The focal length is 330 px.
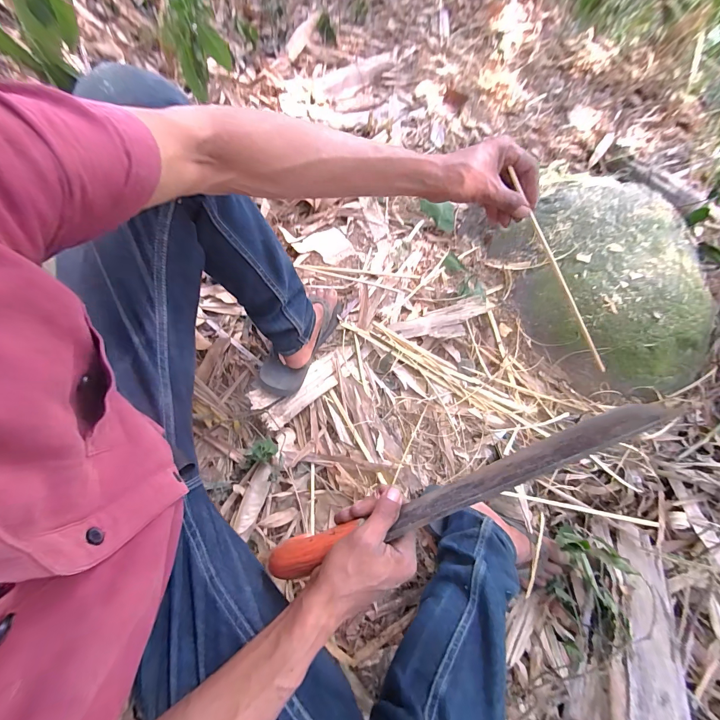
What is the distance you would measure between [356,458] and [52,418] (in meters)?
0.472

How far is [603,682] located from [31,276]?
815 millimetres

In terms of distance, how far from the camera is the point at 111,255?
312 mm

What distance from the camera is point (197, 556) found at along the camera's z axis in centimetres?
33.7

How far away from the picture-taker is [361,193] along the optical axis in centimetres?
35.4

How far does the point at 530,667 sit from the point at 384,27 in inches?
77.61

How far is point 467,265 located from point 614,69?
1628 millimetres

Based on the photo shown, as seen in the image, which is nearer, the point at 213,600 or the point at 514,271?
the point at 213,600

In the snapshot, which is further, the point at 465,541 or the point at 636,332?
the point at 636,332

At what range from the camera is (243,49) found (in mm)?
1100

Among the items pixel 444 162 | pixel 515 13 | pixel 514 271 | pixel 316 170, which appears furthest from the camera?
pixel 515 13

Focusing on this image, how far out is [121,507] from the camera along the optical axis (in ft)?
0.776

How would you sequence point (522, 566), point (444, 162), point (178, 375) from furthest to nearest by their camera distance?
1. point (522, 566)
2. point (178, 375)
3. point (444, 162)

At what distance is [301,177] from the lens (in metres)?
0.313

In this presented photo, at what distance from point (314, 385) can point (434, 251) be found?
0.430 m

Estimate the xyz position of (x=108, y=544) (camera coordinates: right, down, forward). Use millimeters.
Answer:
(-163, 120, 216)

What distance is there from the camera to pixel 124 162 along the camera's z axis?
0.687 feet

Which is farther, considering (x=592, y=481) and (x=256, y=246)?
(x=592, y=481)

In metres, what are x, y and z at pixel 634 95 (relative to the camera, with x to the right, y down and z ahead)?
(1.207, -1.165, 1.461)

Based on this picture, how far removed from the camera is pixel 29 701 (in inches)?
5.78

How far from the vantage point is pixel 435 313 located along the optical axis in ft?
2.274

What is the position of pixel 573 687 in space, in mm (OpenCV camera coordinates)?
(319, 489, 495)

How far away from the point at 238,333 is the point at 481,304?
0.494 metres
